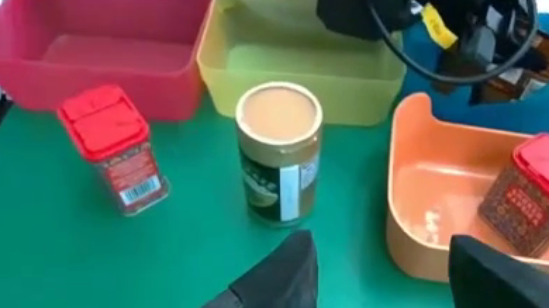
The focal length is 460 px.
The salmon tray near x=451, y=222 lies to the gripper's right.
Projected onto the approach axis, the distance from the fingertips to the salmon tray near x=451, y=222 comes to 0.261 m.
